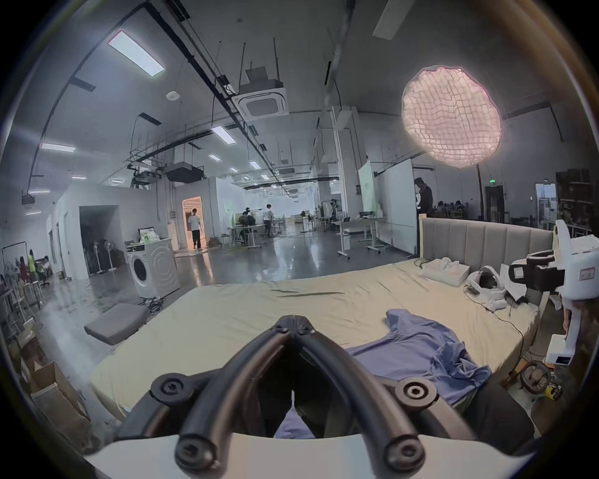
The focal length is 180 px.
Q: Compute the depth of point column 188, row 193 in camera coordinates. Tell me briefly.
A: 6.62 meters, roughly.
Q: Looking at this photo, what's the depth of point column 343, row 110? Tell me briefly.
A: Depth: 3.73 meters.
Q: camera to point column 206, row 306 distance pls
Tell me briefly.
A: Around 0.93 meters.
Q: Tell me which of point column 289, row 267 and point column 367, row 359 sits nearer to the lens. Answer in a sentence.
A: It's point column 367, row 359.
